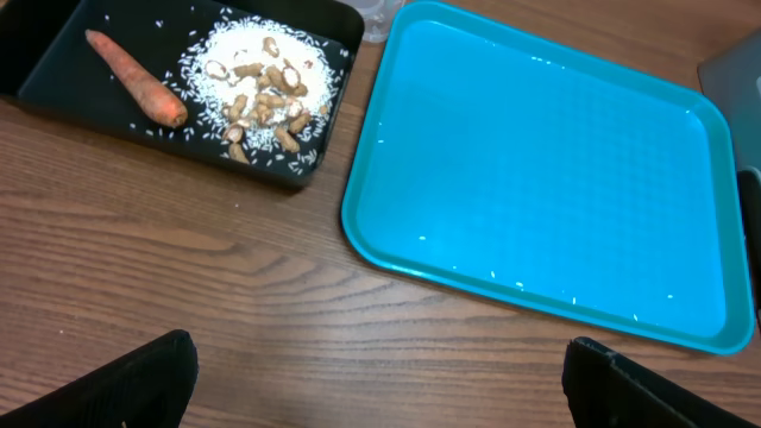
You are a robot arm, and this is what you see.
Relative to the gripper, where exactly is the black tray at <56, 81>: left/right, above/below, ahead/behind (inches)?
=> 10.9 to the left, 1.2 up, 10.6 forward
